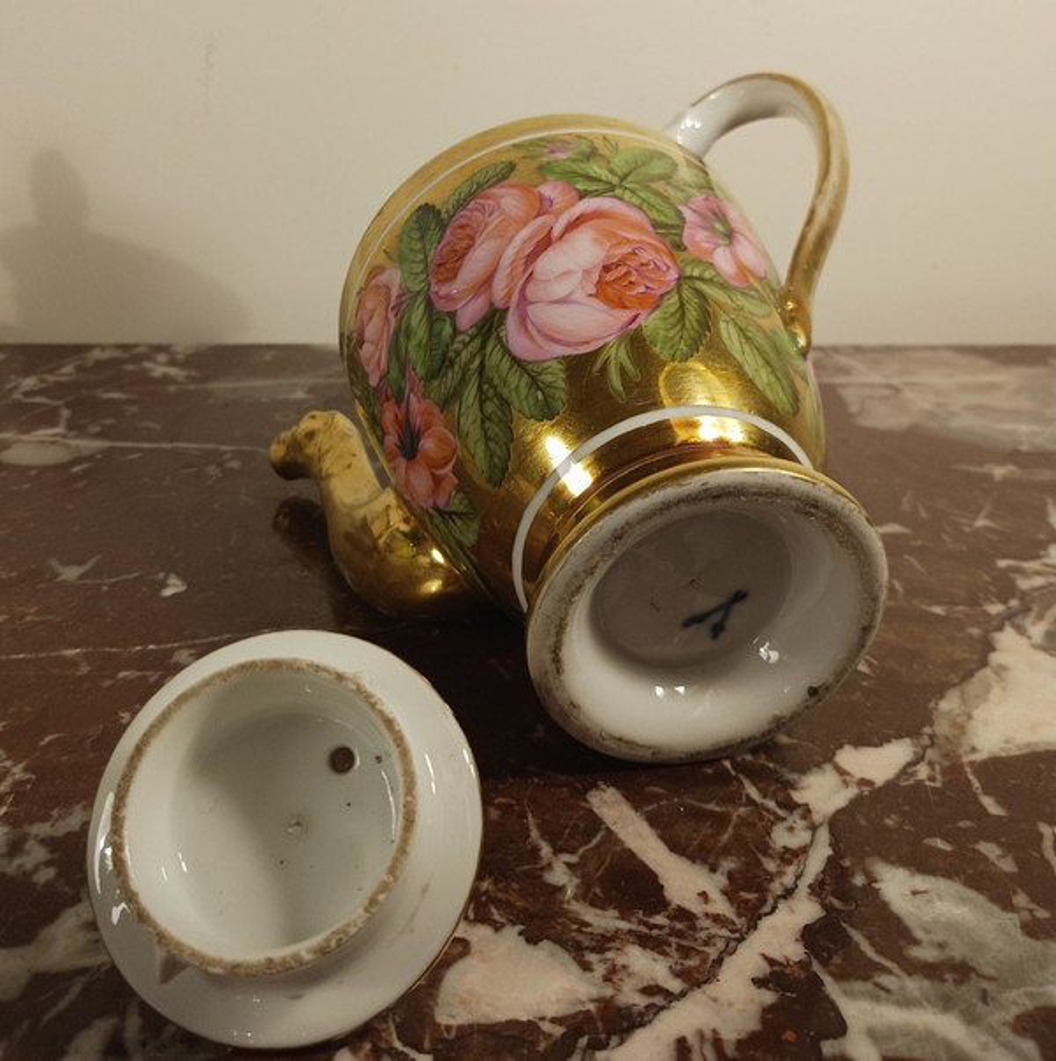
Question: Hey, how wide's the unglazed rim at (x=625, y=532)? Roughly is fine.
Answer: 77 millimetres

Question: Between the teapot handle at (x=828, y=176) and the unglazed rim at (x=625, y=532), which is at greater depth?
Answer: the teapot handle

Question: Please check if the porcelain teapot at (x=604, y=423)'s width goes beyond 80 millimetres.
Answer: yes

